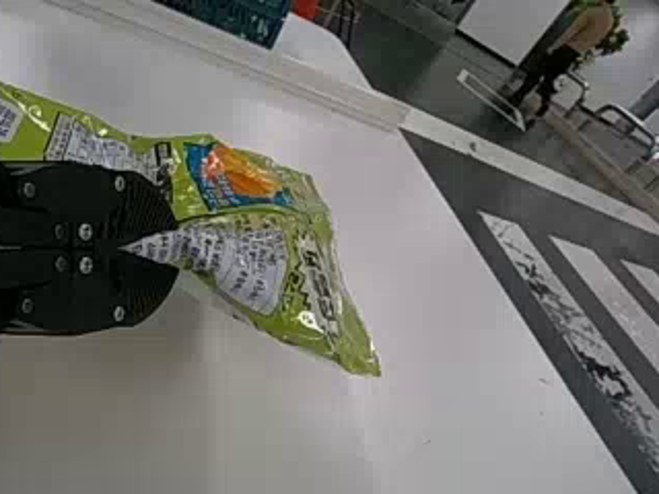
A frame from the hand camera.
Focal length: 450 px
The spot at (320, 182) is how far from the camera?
Estimated at 49.5 cm.
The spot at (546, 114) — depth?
716.2 cm.
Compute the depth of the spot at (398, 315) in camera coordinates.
Maybe 39.6 cm.
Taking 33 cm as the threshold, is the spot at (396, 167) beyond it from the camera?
yes
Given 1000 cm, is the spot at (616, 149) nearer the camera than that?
yes
